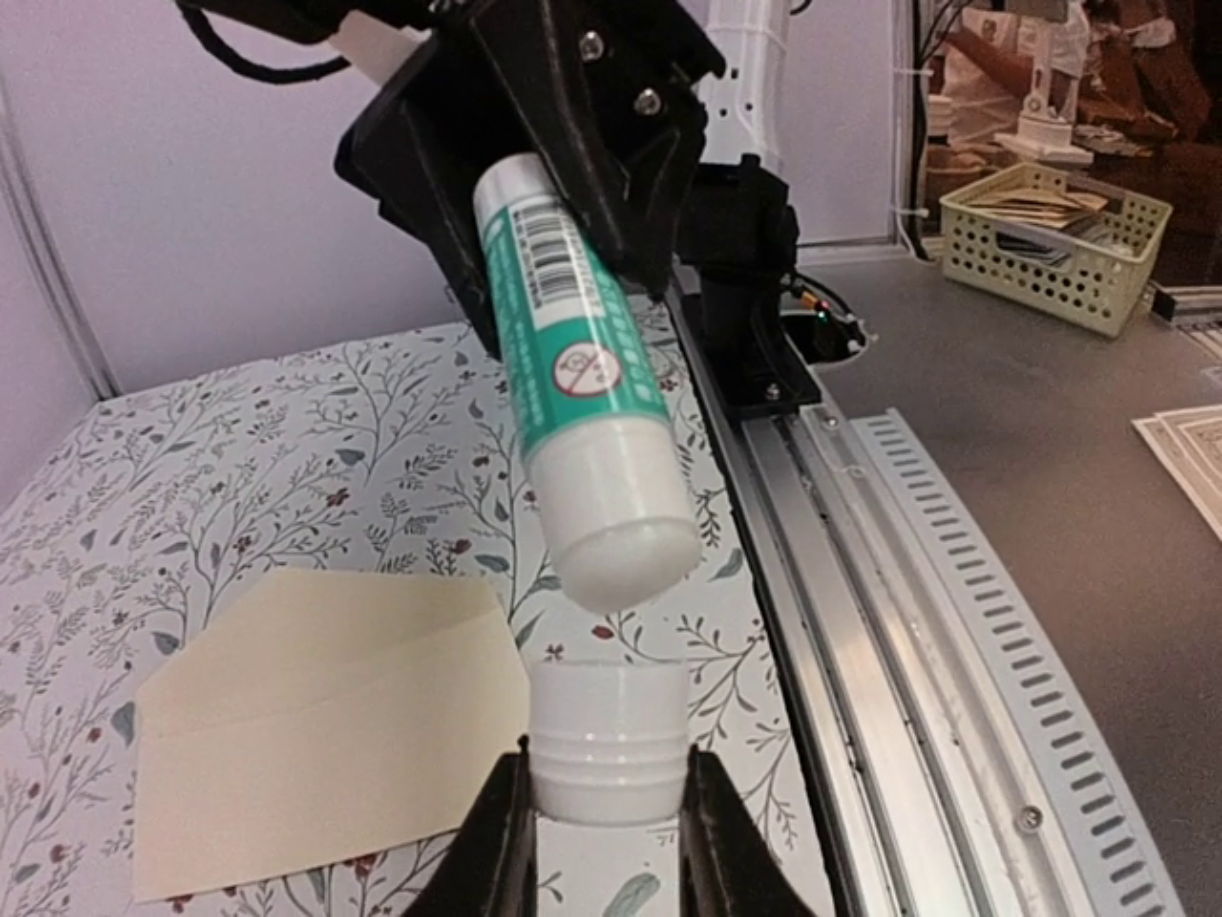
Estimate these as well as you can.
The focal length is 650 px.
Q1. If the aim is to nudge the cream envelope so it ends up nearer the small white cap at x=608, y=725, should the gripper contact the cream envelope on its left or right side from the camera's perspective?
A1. Left

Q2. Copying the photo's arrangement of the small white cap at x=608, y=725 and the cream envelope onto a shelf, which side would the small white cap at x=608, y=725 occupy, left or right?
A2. Right

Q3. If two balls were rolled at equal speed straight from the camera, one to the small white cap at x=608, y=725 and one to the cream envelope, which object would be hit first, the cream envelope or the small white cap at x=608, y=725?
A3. The small white cap

